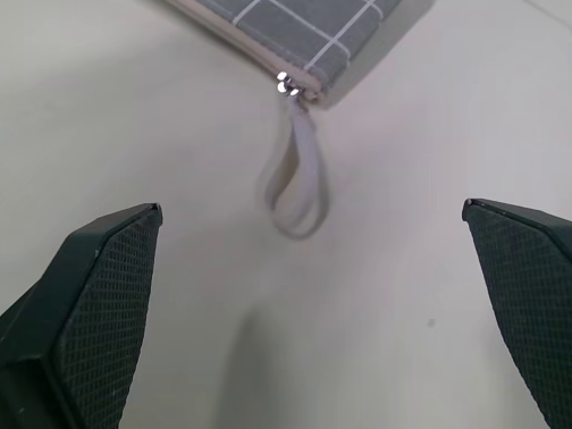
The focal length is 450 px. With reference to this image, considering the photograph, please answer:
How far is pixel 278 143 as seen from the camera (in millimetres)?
174

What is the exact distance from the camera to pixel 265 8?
192mm

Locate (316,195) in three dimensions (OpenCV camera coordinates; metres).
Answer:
(0.011, -0.007, 0.165)

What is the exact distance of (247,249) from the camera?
5.86 inches

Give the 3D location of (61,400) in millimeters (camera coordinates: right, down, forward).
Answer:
(-30, 24, 59)

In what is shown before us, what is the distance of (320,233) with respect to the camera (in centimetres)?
15.8

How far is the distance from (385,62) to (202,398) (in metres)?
0.168

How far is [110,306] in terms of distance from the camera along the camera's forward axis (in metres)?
0.071

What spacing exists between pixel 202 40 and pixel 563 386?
0.180m

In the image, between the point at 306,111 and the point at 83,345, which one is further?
the point at 306,111

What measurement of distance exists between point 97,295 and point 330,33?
163 mm

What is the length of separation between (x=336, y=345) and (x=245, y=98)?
10.3 centimetres

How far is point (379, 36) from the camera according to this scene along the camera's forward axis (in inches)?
8.82

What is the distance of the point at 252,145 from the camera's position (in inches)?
6.72

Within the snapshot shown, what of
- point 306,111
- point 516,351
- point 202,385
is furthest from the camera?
point 306,111

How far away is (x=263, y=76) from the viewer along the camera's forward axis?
0.190m

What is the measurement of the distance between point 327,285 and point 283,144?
5.8 centimetres

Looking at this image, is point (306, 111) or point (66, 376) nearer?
point (66, 376)

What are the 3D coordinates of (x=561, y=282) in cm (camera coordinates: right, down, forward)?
(4.3, 1.0, 7.1)

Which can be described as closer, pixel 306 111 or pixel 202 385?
pixel 202 385

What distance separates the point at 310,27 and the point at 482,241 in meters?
0.133

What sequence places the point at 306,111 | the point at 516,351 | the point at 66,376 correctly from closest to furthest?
the point at 66,376 < the point at 516,351 < the point at 306,111

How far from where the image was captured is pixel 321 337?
0.139 metres
